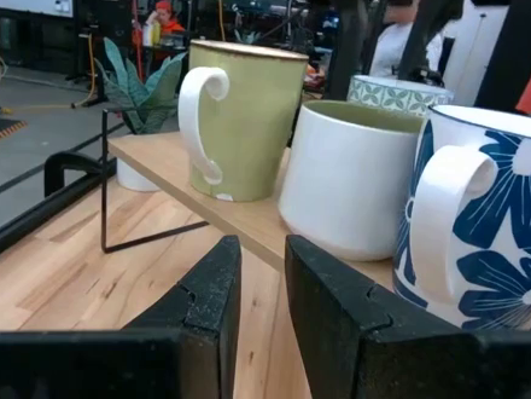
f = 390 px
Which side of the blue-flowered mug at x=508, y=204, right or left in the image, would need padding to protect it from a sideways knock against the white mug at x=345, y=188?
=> Left
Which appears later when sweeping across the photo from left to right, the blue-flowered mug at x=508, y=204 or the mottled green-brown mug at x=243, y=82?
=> The blue-flowered mug
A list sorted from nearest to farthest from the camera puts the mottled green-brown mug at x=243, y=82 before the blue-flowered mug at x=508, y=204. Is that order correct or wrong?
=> Wrong
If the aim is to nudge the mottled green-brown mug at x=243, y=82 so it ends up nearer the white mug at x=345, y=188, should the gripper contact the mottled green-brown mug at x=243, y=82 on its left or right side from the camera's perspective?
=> Left
